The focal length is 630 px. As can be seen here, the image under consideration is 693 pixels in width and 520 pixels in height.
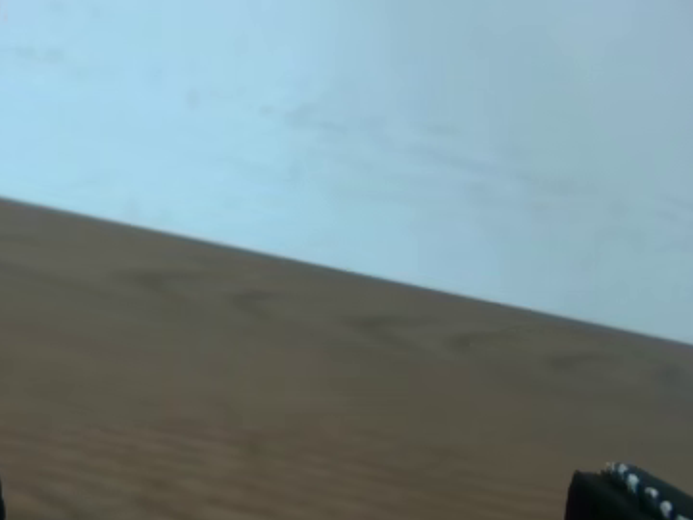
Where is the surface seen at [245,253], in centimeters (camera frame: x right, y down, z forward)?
(-10.2, -0.7, 62.1)

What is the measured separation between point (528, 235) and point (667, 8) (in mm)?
236

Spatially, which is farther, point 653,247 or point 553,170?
point 653,247

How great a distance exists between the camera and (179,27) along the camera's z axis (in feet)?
1.736

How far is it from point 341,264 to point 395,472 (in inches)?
11.06

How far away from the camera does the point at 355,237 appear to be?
640mm

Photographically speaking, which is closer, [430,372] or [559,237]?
[430,372]

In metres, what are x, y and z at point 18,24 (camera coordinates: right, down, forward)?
(-0.277, -0.199, 0.508)

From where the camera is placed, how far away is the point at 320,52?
0.557 m

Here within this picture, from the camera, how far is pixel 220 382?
430mm

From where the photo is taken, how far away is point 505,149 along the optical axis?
2.048 feet

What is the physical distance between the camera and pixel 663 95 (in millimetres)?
626

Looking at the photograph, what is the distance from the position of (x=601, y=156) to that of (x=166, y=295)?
44.2cm

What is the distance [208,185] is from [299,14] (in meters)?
0.174

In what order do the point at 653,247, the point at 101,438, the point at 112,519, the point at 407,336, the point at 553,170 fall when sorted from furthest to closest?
the point at 653,247, the point at 553,170, the point at 407,336, the point at 101,438, the point at 112,519

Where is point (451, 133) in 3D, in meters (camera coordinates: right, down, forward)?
(0.097, -0.119, 0.608)

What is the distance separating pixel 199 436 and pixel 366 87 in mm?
348

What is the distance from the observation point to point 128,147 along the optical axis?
564mm

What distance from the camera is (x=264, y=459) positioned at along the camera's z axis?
14.89 inches

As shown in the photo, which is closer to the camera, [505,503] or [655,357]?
[505,503]

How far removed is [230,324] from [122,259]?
4.75 inches

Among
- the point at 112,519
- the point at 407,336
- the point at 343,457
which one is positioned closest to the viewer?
the point at 112,519

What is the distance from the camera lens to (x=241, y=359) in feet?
1.514
